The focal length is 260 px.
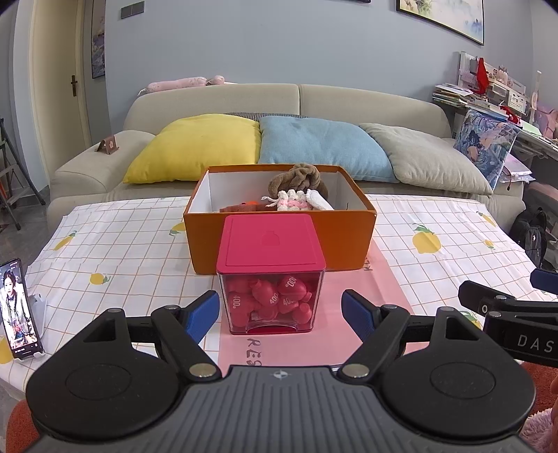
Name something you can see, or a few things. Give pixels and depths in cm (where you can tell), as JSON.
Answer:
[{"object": "red-lidded clear container", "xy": [271, 275]}, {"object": "brown knotted plush", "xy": [296, 177], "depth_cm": 49.3}, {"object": "white pouch", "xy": [319, 202], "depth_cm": 42.7}, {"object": "orange box", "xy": [348, 241], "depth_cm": 39.3}]

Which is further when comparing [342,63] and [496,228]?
[342,63]

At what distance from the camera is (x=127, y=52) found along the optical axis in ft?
3.574

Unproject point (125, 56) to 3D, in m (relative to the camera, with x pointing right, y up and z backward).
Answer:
(-0.943, 1.081, -1.102)

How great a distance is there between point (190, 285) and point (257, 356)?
16.8cm

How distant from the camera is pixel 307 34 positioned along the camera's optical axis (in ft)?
3.777

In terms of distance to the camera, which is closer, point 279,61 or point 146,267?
point 146,267

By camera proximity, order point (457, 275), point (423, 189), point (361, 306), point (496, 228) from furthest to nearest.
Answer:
point (423, 189), point (496, 228), point (457, 275), point (361, 306)

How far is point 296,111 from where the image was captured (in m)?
1.216

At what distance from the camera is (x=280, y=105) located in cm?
121.0

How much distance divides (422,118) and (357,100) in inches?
16.61

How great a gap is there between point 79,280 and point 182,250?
22.0 centimetres

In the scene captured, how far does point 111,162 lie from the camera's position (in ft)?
2.629

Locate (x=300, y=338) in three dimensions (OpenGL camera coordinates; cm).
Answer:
(2.6, -13.8, -32.1)

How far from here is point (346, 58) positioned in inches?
48.62

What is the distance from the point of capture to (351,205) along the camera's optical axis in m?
0.483

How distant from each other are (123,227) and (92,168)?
43.5 centimetres

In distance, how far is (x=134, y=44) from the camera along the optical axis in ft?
3.515
